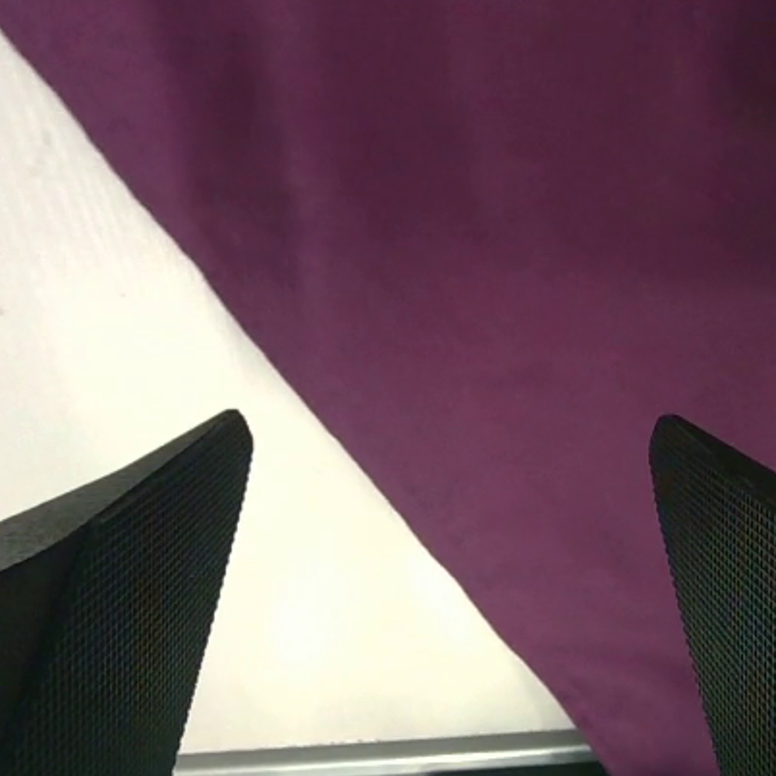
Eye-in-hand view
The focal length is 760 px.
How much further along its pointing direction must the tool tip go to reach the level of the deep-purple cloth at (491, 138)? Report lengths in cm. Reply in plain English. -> In the pointing direction, the distance still to close between the jaws and the deep-purple cloth at (491, 138) is 6.9 centimeters.
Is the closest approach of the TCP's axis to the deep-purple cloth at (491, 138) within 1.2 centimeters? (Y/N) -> N
